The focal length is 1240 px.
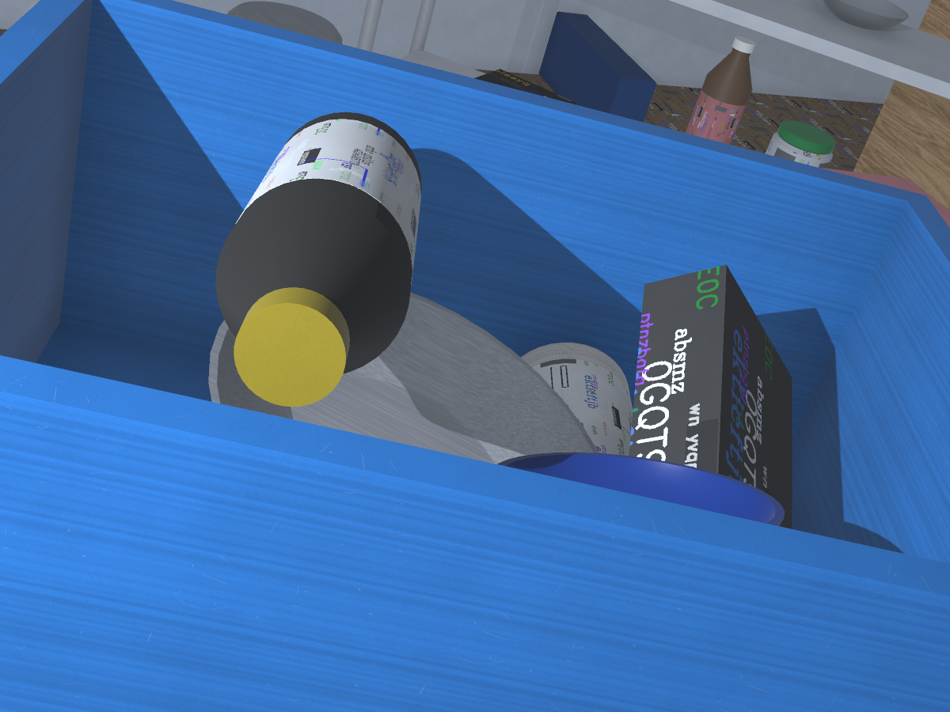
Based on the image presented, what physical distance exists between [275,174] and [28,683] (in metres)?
0.18

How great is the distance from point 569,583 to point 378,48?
341.7cm

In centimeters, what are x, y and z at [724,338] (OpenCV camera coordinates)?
(9.7, -0.7, 48.3)

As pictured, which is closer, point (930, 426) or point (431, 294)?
point (930, 426)

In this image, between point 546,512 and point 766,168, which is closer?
point 546,512

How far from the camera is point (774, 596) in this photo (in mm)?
318

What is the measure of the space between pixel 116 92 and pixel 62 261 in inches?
3.49

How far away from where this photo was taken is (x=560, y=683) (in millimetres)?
335

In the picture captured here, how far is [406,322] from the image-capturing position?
0.51m

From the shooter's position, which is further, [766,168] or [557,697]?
[766,168]

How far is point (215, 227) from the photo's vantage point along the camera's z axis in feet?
1.91

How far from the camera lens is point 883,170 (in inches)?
113.21

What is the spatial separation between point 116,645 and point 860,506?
34.3 cm

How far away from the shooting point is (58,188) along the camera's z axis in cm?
54.4

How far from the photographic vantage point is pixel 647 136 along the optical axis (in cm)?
55.5

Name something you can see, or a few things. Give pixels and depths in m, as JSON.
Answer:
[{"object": "bottle", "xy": [321, 258], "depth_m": 0.356}]

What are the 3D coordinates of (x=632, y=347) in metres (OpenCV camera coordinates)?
(0.078, -0.004, 0.613)

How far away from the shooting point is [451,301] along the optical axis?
0.60 meters
